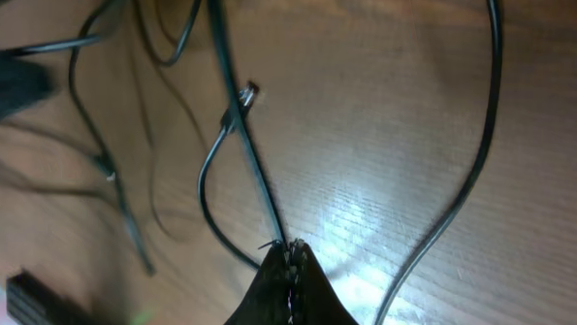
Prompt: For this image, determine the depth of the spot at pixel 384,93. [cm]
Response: 20.0 centimeters from the camera.

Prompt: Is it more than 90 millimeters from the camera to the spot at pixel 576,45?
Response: Yes

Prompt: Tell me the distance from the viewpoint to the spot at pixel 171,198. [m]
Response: Around 0.298 meters.

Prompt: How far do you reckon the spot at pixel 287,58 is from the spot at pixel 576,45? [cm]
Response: Looks like 16.0 centimeters.

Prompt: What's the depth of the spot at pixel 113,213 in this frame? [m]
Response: About 0.341 meters.

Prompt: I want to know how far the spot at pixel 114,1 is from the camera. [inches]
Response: Maybe 11.5 inches.

